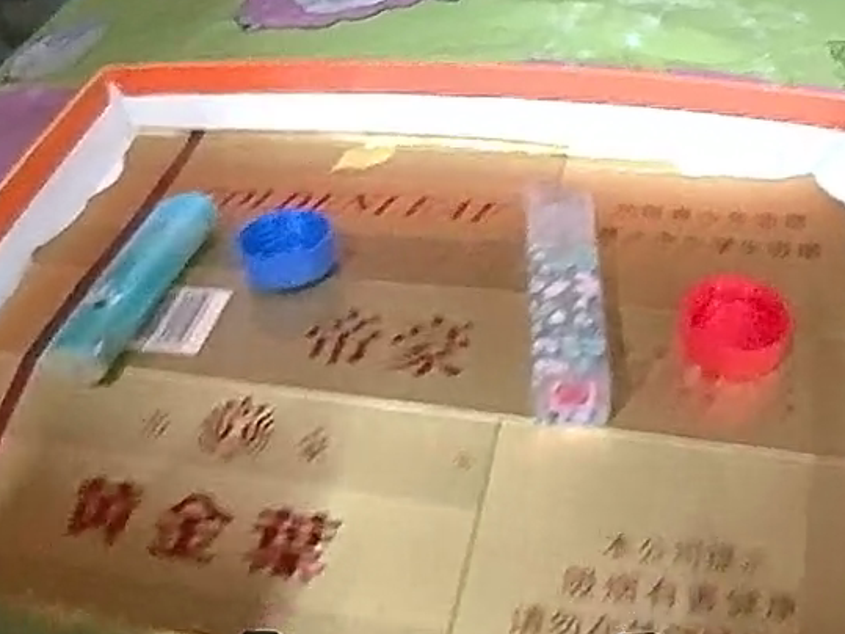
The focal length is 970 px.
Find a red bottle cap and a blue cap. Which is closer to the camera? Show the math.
Red bottle cap: at (731, 328), depth ≈ 26.2 cm
Blue cap: at (287, 250), depth ≈ 29.1 cm
Compare the depths: 26.2 < 29.1
Answer: red bottle cap
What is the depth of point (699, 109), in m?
0.31
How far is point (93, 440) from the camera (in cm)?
26.2
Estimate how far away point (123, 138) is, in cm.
36.6
